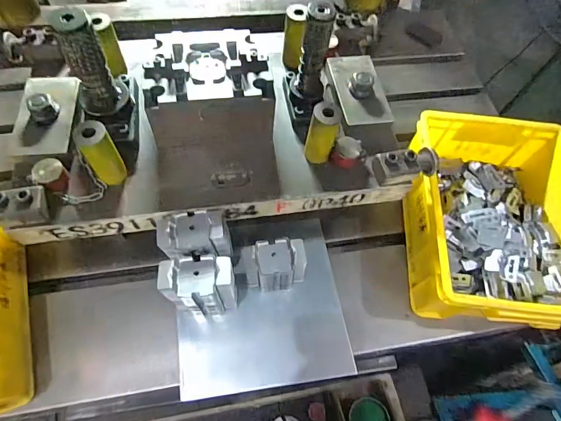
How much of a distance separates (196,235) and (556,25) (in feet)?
6.104

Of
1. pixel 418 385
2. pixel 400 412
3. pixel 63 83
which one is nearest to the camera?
pixel 63 83

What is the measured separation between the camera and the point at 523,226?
0.664 m

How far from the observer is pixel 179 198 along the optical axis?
53.5cm

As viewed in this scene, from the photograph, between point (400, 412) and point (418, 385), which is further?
point (418, 385)

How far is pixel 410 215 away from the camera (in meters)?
0.677

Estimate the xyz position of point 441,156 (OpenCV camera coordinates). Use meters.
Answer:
(0.319, -0.106, 0.735)

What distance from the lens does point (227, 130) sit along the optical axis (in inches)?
21.74

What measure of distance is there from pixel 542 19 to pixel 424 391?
5.471 ft

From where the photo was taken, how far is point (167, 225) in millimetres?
505

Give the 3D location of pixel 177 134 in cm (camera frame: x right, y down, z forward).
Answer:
(-15.1, -11.0, 53.7)

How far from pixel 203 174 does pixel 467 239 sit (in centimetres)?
41.7

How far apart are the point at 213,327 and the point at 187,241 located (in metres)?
0.168

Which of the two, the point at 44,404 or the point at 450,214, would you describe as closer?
the point at 44,404

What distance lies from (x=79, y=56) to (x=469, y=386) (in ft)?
5.102

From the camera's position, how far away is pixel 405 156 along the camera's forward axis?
21.74 inches

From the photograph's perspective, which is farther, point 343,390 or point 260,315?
point 343,390

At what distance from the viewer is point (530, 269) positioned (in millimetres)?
552

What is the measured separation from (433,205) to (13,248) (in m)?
0.651

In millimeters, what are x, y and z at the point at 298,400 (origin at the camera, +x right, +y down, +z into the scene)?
(31, 341, 662)

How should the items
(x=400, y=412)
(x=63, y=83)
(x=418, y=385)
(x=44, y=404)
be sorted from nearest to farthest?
(x=44, y=404)
(x=63, y=83)
(x=400, y=412)
(x=418, y=385)

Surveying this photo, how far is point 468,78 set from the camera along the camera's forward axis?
0.921 m

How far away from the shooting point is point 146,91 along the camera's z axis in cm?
50.4
